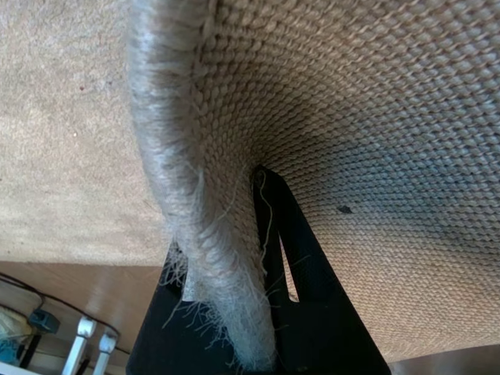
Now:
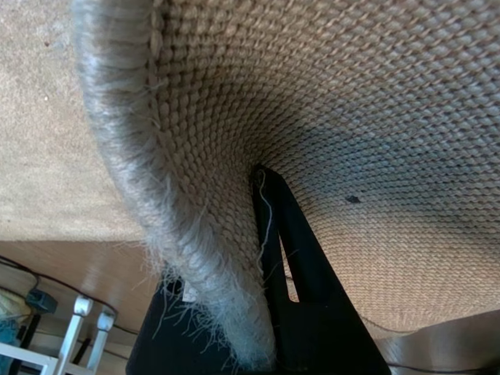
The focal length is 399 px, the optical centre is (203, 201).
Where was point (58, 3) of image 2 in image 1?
[97, 54]
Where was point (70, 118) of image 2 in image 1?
[95, 153]
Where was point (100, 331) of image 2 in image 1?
[102, 352]
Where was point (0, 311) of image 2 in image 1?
[2, 330]
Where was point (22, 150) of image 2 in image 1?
[45, 179]
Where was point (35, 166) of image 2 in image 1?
[56, 194]
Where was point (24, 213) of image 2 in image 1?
[39, 237]
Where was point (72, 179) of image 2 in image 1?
[90, 207]
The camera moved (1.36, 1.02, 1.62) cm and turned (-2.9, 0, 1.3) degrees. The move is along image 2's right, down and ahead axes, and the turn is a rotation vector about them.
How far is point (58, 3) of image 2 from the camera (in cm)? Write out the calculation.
Same point in image 1: (97, 54)
Lens distortion: small
Corrected for the turn = (97, 54) rotated by (2.9, 0, -1.3) degrees = (91, 33)
Disparity in x = 91 − 58 = 33 px
Pixels from centre = 91 − 203 = -112 px
Depth = (focal length × move right − pixels from centre × move ahead) / disparity = (399 × 1.36 − (-112) × 1.62) / 33 = (542.64 − (-181.44)) / 33 = 724.08 / 33 = 21.9 cm
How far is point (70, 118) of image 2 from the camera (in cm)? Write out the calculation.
Same point in image 1: (95, 153)
Lens distortion: small
Corrected for the turn = (95, 153) rotated by (2.9, 0, -1.3) degrees = (93, 135)
Disparity in x = 93 − 70 = 23 px
Pixels from centre = 93 − 203 = -110 px
Depth = (focal length × move right − pixels from centre × move ahead) / disparity = (399 × 1.36 − (-110) × 1.62) / 23 = (542.64 − (-178.2)) / 23 = 720.84 / 23 = 31.3 cm
